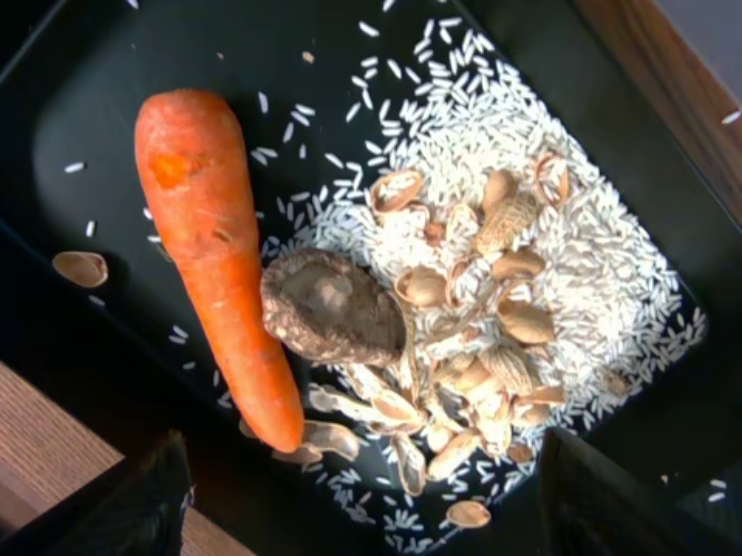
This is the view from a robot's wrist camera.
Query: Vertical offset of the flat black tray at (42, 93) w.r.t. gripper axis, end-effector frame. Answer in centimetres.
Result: On the wrist cam picture, the flat black tray at (42, 93) is away from where the fingers aim, vertically, by 5.5 cm up.
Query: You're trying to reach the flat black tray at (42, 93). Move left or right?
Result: The lateral correction needed for the flat black tray at (42, 93) is to the left.
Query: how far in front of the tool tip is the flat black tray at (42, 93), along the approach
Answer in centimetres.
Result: Measured along the approach axis, the fingertips are short of the flat black tray at (42, 93) by 10.5 cm.
